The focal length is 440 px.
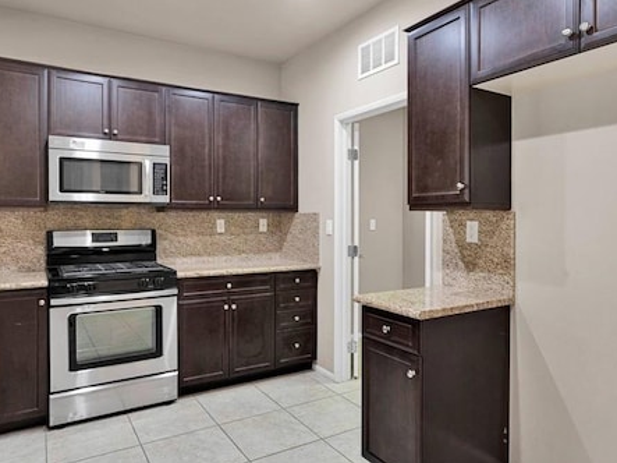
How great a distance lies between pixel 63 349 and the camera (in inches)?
112

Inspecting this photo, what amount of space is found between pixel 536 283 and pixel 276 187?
2405 millimetres

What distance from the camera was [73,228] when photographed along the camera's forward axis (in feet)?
11.2

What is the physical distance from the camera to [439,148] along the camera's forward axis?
232 cm

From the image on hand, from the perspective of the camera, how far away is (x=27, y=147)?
2.98 m

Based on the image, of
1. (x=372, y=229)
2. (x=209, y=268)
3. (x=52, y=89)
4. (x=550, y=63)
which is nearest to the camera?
(x=550, y=63)

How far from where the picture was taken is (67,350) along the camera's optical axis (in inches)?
112

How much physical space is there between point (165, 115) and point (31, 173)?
107 centimetres

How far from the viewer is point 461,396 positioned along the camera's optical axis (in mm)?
2209

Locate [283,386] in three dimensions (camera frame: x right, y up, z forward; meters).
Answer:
(-0.21, -1.27, 3.63)

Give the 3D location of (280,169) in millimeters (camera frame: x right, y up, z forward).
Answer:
(-267, 585, 4114)

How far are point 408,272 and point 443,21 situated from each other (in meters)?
3.23

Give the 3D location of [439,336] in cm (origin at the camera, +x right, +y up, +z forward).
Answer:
(61, -49, 212)

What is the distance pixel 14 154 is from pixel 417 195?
2699 millimetres

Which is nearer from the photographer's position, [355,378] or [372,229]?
[355,378]

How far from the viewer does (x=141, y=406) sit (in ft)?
10.3

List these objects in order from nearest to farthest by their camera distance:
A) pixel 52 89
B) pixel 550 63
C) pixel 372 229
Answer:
pixel 550 63, pixel 52 89, pixel 372 229

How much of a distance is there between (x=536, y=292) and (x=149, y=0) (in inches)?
122

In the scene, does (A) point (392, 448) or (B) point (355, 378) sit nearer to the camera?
(A) point (392, 448)

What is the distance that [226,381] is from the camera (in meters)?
3.59

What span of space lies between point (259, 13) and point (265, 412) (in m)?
2.94

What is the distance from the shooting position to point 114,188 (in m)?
3.23

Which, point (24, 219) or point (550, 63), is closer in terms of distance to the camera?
point (550, 63)
